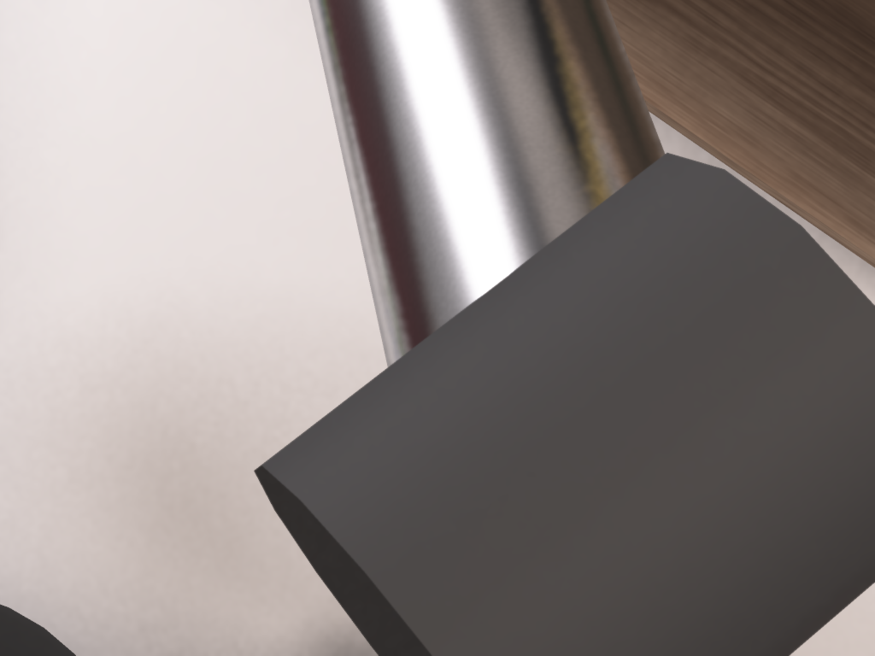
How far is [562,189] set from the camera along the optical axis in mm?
246

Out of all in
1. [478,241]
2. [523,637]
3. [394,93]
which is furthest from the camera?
[394,93]

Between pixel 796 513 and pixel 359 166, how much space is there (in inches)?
3.50

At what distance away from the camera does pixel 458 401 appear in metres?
0.218

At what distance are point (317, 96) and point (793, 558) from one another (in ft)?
1.938

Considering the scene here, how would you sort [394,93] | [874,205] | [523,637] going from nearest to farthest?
[523,637] < [394,93] < [874,205]

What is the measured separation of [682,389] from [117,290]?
0.569 m

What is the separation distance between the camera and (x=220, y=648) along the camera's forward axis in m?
0.719

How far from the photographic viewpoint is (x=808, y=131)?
78.0 cm

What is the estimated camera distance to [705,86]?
30.92 inches

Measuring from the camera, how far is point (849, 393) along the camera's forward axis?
8.56 inches

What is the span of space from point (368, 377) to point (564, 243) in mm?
521

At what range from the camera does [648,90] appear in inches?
30.88

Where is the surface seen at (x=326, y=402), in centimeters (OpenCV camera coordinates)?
(-4.4, 2.9, 74.9)

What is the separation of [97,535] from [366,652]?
113 mm

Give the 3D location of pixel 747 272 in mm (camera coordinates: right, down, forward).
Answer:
(36, -6, 219)

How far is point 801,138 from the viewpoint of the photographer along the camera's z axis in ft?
2.555

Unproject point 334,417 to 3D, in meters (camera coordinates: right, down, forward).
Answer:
(-0.012, 0.011, 0.228)

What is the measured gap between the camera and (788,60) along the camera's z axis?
0.790m

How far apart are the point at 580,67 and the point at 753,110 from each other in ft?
1.742

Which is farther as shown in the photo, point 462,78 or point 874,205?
point 874,205

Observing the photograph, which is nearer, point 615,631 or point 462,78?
point 615,631

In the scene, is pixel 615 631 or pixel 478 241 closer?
pixel 615 631
